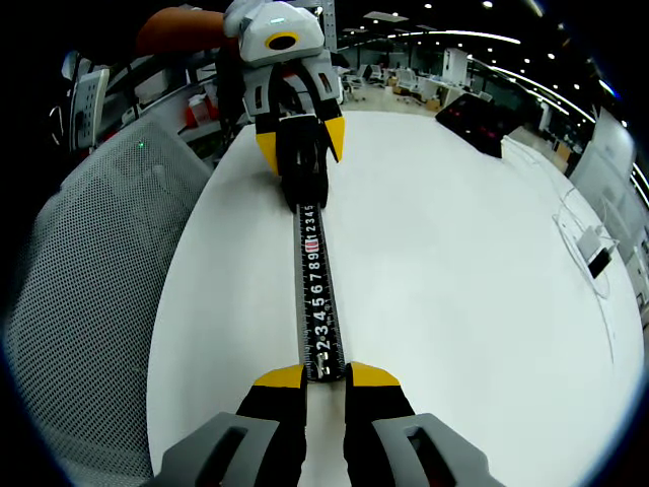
By my estimate, the spot at pixel (x=406, y=96) is 3384 millimeters from the camera.
By my estimate, the spot at pixel (x=187, y=299) is 157 millimeters from the camera.
By my estimate, the spot at pixel (x=473, y=295) is 144 millimeters from the camera.
By my estimate, the spot at pixel (x=448, y=124) is 415 millimeters from the camera.
By my estimate, the spot at pixel (x=184, y=256) is 187 millimeters from the camera.
By my estimate, the spot at pixel (x=174, y=150) is 251 millimeters from the camera.
